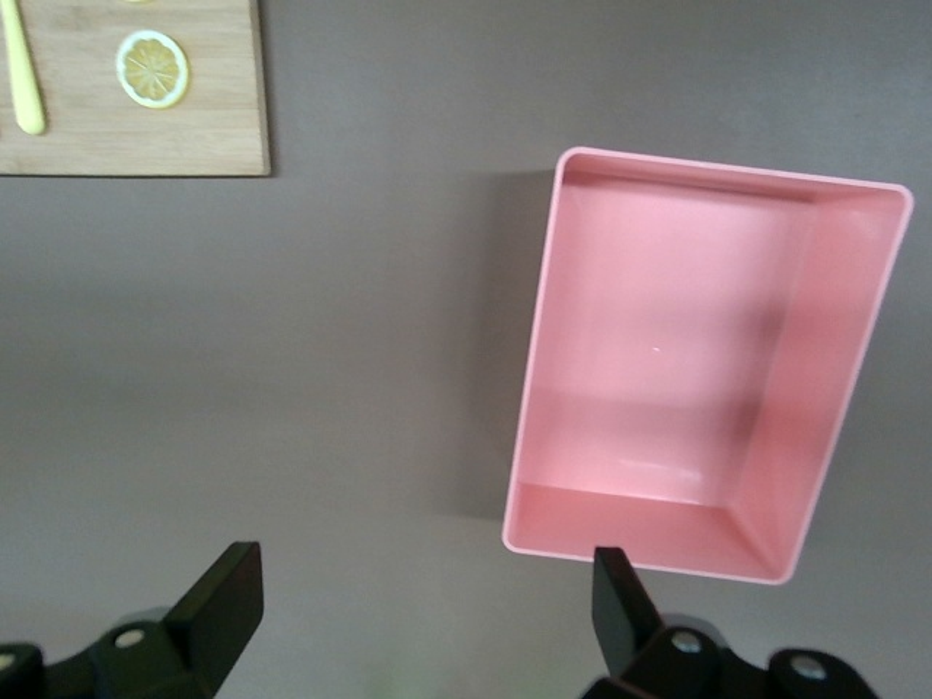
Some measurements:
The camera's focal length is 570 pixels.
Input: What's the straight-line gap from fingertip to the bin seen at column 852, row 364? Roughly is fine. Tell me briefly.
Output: Around 39 cm, I'd say.
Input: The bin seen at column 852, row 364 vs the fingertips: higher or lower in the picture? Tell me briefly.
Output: The bin seen at column 852, row 364 is higher in the picture.
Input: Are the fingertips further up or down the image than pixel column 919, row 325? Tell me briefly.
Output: In the image, the fingertips appear further down.
